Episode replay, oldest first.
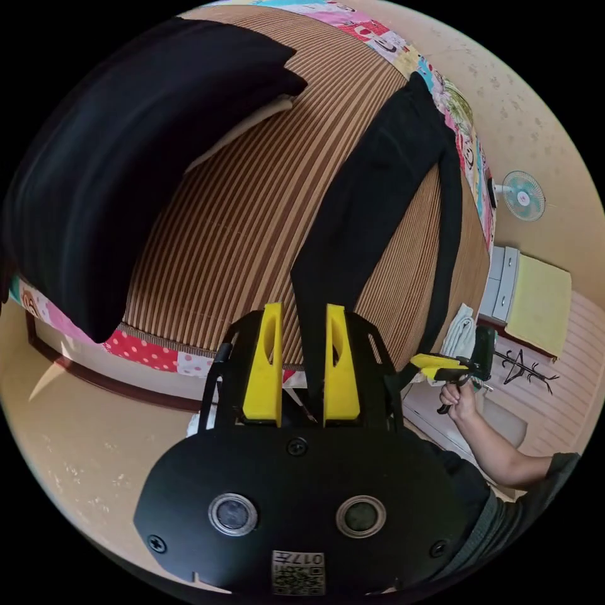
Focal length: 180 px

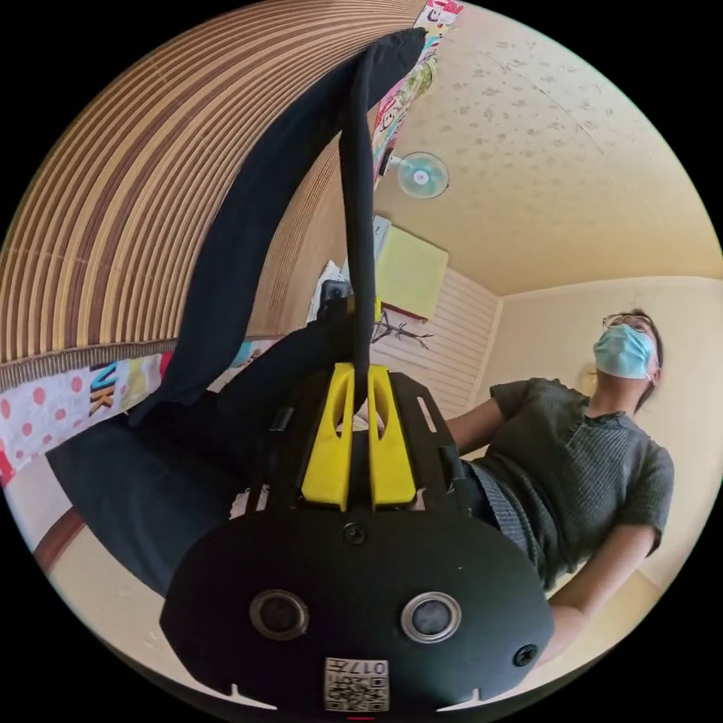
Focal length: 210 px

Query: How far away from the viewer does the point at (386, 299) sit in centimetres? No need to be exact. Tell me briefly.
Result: The point at (386, 299) sits about 219 centimetres away.
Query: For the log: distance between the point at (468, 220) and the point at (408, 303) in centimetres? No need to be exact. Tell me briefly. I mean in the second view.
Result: That's roughly 108 centimetres.
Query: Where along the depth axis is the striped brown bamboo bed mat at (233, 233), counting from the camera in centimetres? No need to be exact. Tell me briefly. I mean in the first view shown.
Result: It's about 18 centimetres away.
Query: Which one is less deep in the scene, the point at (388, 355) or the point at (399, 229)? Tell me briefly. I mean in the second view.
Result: That would be the point at (399, 229).
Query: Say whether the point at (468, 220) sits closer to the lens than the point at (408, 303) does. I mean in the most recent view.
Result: Yes.
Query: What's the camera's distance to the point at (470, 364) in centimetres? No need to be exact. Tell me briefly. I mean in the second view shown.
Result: I'd say 279 centimetres.
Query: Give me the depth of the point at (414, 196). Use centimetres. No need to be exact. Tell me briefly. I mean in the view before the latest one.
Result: Approximately 29 centimetres.
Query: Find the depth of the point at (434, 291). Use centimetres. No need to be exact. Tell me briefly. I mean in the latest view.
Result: I'd say 225 centimetres.
